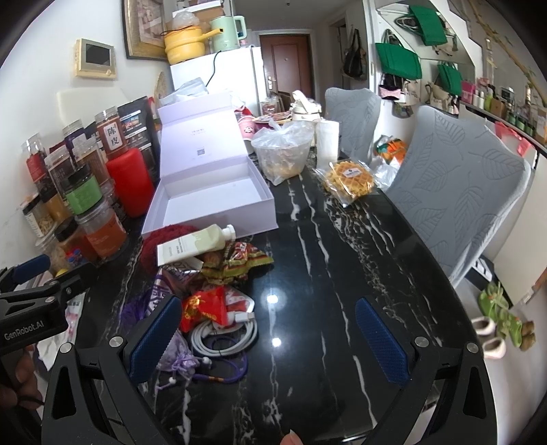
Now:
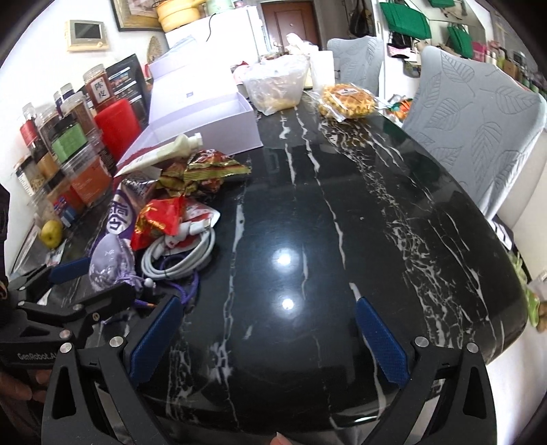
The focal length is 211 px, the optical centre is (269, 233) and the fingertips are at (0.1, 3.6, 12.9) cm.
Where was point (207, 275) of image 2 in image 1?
[251, 352]
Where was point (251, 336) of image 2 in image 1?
[292, 393]
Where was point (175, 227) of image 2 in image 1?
[224, 318]
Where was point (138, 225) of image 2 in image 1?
[188, 312]
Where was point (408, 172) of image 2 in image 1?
[398, 259]
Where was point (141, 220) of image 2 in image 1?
[192, 309]
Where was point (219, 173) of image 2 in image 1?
[249, 263]
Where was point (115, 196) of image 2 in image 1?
[157, 279]
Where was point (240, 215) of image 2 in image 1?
[271, 304]
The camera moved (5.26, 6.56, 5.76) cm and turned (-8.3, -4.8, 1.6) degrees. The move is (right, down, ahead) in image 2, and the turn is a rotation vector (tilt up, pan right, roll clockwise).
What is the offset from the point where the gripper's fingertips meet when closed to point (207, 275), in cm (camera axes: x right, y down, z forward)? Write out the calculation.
Same point in image 1: (251, 352)
Lens distortion: noticeable, but triangulation still works here
With the camera's turn undone = (251, 352) rotated by (8.3, 4.8, -1.6) degrees = (272, 314)
Parallax in x = 272 - 207 = 65 px
Pixels from centre = 272 - 269 = 3 px
Depth = (focal length · move right - pixels from centre · move ahead) / parallax = (211 · 5.26 - 3 · 5.76) / 65 = (1109.86 - 17.28) / 65 = 1092.58 / 65 = 16.8 cm
Right of the camera ≈ -5.1 cm
Down from the camera ≈ 3.5 cm
From the fingertips = (right, down, depth) - fingertips = (-5.1, 3.5, 16.8) - (0.1, 3.6, 12.9) = (-5.2, -0.1, 3.9) cm
Between the fingers? no
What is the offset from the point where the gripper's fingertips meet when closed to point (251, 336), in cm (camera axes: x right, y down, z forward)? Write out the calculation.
Same point in image 1: (292, 393)
Lens distortion: too large to triangulate
Depth ≈ 12.3 cm
Right of the camera ≈ -1.1 cm
Down from the camera ≈ 6.5 cm
From the fingertips = (right, down, depth) - fingertips = (-1.1, 6.5, 12.3) - (0.1, 3.6, 12.9) = (-1.2, 2.9, -0.6) cm
Between the fingers? no
